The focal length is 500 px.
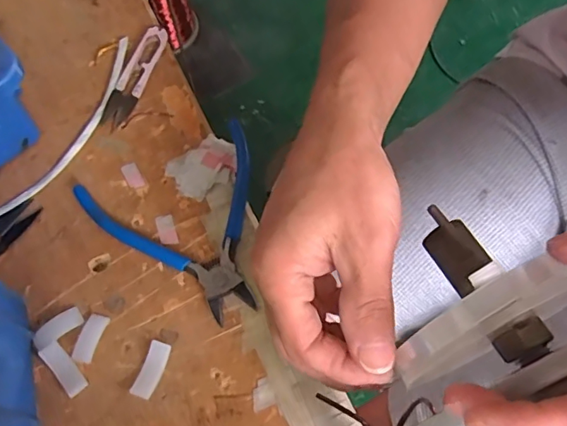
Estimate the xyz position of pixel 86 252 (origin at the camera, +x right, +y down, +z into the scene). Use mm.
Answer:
(-135, 27, 336)

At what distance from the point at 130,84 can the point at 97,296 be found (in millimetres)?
177

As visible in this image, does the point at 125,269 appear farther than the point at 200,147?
No

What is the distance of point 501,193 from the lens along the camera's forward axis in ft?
1.255

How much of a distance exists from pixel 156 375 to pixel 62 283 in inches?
3.68

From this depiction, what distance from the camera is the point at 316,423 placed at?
28.2 cm

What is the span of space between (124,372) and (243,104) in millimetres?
1065

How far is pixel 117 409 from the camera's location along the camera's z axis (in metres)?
0.286

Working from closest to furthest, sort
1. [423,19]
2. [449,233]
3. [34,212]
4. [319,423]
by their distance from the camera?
[449,233]
[319,423]
[423,19]
[34,212]

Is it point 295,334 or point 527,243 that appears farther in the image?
point 527,243

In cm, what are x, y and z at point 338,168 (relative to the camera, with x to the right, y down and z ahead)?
(2.4, -2.0, 23.0)

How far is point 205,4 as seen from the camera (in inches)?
60.23

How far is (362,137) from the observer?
237mm

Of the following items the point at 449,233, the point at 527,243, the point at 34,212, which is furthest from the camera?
the point at 527,243

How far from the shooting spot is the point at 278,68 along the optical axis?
4.276ft

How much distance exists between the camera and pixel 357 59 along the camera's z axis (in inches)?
10.03

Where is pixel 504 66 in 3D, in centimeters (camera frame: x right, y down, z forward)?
(17.9, -11.9, 42.7)

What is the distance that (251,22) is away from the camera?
1.484 metres

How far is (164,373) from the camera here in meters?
0.296

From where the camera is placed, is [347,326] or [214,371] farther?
[214,371]

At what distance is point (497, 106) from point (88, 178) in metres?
0.312

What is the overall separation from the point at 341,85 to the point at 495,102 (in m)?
0.201

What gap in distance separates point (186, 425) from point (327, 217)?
0.501ft
